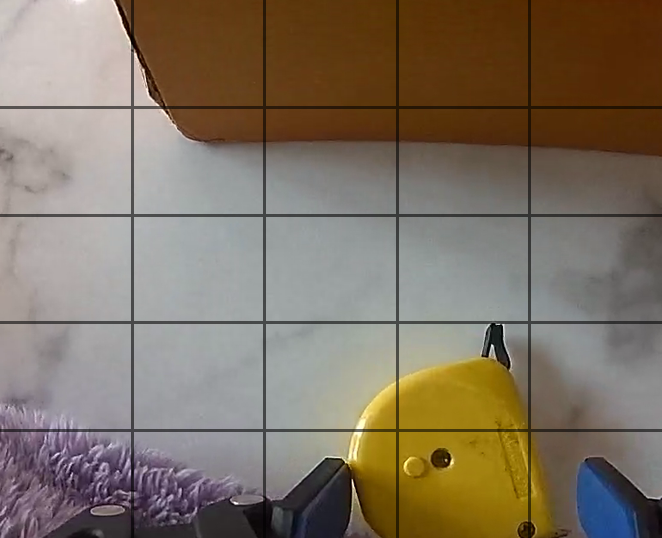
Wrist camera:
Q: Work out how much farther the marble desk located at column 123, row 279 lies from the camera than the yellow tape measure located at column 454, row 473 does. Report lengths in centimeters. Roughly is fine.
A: 4 centimeters
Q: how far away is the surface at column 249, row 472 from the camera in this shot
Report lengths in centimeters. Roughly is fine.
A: 18 centimeters
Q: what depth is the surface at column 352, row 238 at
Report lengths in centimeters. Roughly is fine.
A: 20 centimeters
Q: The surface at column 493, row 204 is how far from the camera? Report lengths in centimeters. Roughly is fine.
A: 20 centimeters
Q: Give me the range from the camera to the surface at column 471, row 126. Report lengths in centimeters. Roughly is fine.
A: 19 centimeters
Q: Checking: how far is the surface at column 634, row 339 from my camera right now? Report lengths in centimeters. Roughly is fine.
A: 18 centimeters
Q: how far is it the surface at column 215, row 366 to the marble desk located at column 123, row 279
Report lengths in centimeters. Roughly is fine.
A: 4 centimeters
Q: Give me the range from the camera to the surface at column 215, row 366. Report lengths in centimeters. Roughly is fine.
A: 19 centimeters
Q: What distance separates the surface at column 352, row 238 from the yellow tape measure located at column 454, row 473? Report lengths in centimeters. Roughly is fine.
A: 8 centimeters
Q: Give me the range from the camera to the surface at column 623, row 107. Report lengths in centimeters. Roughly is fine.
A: 17 centimeters
